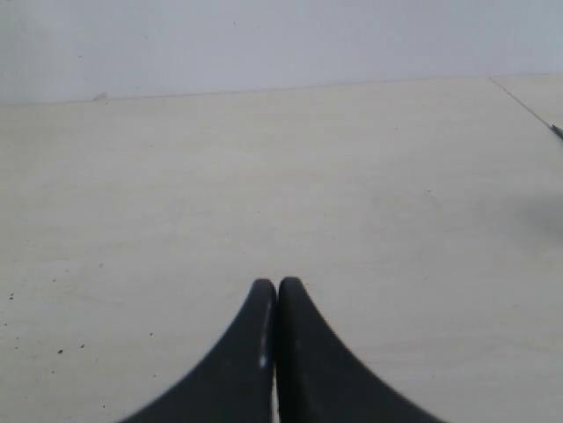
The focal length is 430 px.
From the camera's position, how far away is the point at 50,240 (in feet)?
1.31

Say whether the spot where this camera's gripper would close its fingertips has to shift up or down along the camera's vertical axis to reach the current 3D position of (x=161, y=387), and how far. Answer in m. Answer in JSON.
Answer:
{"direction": "down", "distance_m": 0.088}

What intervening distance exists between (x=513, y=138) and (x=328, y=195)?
0.787ft

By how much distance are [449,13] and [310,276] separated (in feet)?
1.48

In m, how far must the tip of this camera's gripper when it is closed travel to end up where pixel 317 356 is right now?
0.04

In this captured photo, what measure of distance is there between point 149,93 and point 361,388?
25.82 inches

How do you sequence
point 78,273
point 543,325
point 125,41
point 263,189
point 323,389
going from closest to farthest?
point 323,389 → point 543,325 → point 78,273 → point 263,189 → point 125,41

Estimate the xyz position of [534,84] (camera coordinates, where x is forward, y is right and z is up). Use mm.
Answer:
(634, 367, 161)

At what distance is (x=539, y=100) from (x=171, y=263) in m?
0.53

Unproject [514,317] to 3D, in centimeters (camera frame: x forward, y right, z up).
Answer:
(30.4, 16.2, -8.5)

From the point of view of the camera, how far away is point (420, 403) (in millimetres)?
258

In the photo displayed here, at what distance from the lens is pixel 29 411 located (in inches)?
10.44

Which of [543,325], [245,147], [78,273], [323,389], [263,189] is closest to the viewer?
[323,389]

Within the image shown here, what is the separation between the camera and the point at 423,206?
0.41 meters

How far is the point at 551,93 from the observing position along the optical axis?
23.69 inches

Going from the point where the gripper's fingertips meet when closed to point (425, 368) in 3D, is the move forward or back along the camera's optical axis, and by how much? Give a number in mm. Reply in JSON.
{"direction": "forward", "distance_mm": 155}

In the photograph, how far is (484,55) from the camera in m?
0.63

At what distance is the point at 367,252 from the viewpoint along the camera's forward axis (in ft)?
1.19

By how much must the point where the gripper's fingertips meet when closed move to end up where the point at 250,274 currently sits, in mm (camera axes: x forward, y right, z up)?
(231, -24, -32)

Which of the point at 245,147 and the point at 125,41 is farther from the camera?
the point at 125,41

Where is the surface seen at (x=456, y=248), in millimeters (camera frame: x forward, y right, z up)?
(362, 146, -45)

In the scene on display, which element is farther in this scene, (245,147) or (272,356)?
(245,147)

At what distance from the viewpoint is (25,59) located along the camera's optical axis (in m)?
0.63

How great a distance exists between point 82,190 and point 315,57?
1.200 feet

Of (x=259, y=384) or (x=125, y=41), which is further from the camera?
(x=125, y=41)

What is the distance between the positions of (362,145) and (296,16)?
0.22 m

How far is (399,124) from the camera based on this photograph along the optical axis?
0.55m
